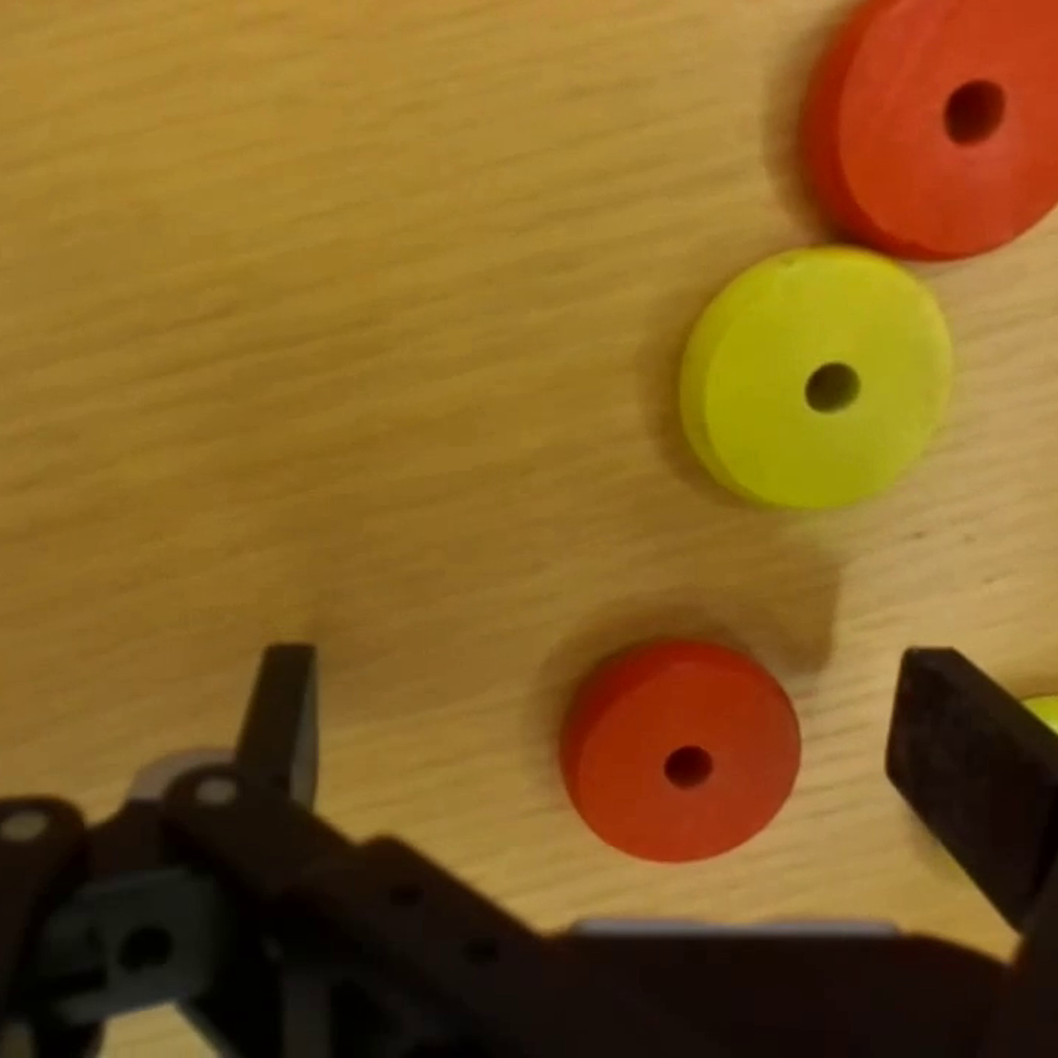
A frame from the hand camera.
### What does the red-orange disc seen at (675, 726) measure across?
Around 3.7 cm, I'd say.

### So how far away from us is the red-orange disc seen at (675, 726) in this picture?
The red-orange disc seen at (675, 726) sits about 16.4 cm away.

